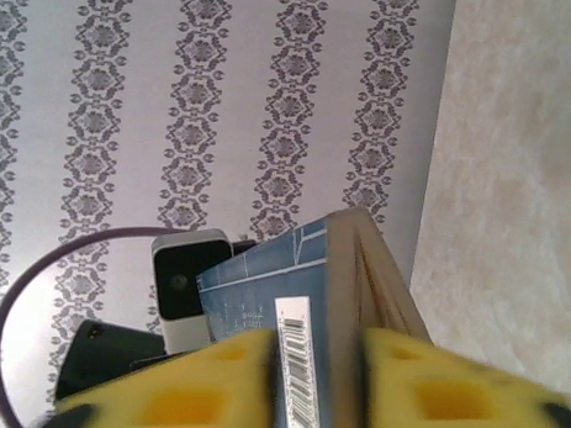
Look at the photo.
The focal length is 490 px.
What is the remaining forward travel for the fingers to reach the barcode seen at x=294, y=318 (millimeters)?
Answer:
That'd be 15mm.
